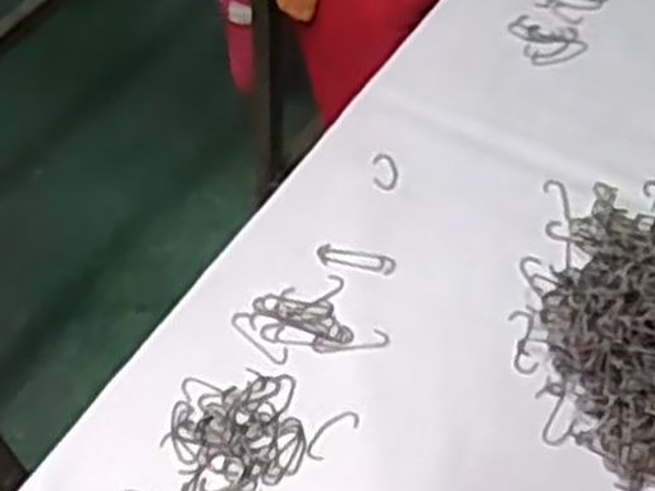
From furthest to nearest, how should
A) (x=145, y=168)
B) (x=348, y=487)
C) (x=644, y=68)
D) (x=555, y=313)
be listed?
(x=145, y=168) > (x=644, y=68) > (x=555, y=313) > (x=348, y=487)

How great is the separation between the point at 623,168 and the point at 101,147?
1.36 meters

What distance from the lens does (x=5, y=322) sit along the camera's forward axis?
1510mm

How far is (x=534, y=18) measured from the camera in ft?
2.33

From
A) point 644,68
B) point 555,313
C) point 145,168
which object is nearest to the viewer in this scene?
point 555,313

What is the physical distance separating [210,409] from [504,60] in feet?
1.03

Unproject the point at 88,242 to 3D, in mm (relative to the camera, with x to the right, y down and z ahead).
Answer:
(-372, -4, 1609)

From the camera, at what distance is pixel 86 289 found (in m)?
1.54

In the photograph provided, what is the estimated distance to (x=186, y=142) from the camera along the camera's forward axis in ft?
6.10

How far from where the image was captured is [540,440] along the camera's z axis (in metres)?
0.51

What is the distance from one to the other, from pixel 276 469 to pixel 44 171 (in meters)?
1.35

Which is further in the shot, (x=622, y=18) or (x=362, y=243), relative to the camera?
(x=622, y=18)

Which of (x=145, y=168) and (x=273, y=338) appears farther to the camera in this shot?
(x=145, y=168)

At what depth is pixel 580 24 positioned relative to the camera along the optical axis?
0.70 m

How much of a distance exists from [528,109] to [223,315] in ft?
0.79

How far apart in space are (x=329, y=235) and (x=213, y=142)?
4.200 feet

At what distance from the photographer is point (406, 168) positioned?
0.63 metres

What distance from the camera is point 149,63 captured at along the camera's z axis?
1934 mm

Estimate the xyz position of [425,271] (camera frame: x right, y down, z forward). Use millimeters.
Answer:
(56, 15, 583)

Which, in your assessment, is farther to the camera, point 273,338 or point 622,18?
point 622,18

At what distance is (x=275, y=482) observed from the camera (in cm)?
50.3

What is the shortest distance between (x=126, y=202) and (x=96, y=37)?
1.336 feet

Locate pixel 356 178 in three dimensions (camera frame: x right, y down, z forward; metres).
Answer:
(0.018, -0.041, 0.629)
